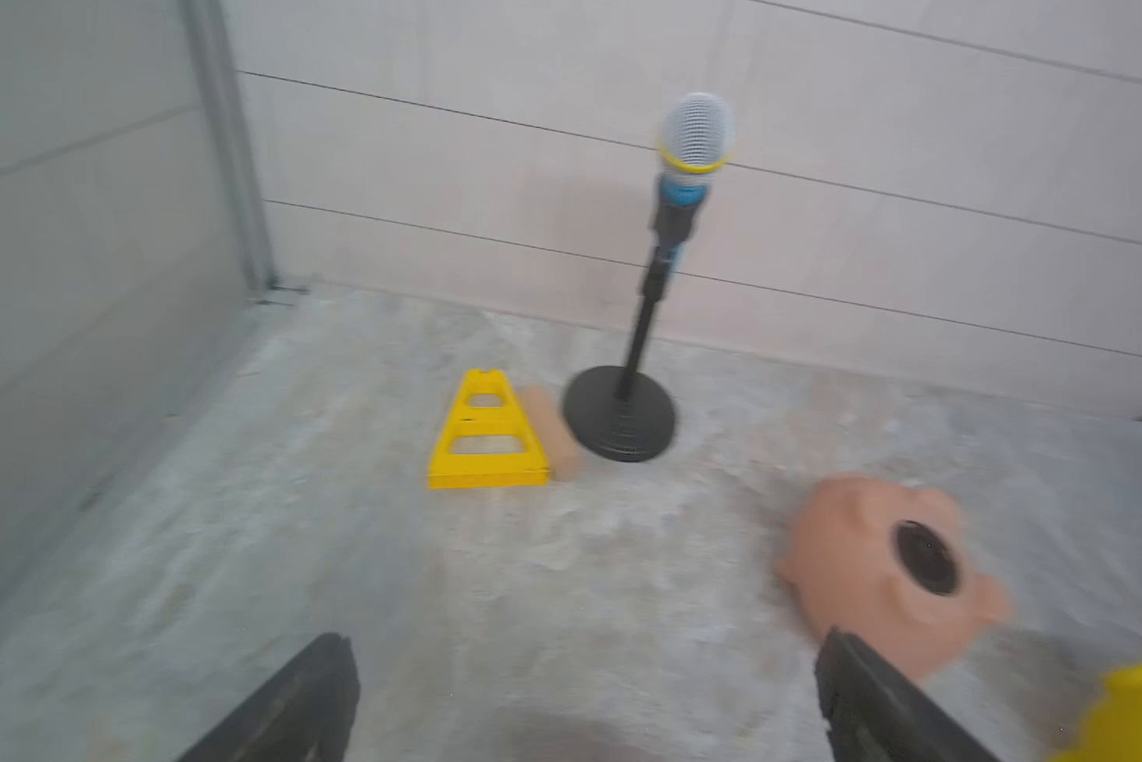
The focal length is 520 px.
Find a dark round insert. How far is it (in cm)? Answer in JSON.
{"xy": [926, 557], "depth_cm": 31.5}
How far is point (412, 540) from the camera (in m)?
0.367
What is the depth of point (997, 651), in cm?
37.0
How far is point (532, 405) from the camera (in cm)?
46.1
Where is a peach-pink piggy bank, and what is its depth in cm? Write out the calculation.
Location: (879, 570)
Opposite edges: (807, 619), (962, 525)
Size in pixels = sqrt((962 - 807)**2 + (619 - 525)**2) = 181 px
Physical size ~ 11.1 cm
Distance from the camera = focal length * physical size / size in pixels = 520 * 11.1 / 181 = 31.9 cm
